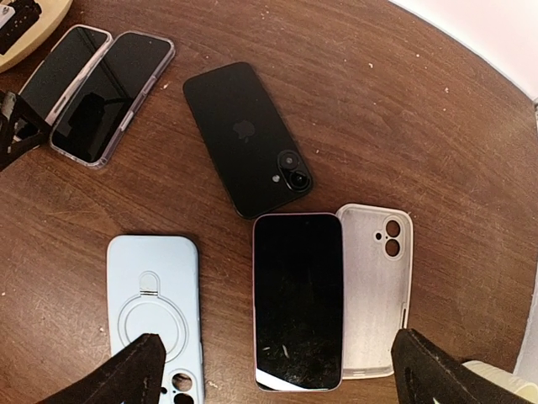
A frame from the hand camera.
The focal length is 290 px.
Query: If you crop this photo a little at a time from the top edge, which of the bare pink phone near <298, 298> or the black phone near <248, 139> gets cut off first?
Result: The black phone
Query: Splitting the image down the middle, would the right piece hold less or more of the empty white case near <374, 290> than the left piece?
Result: More
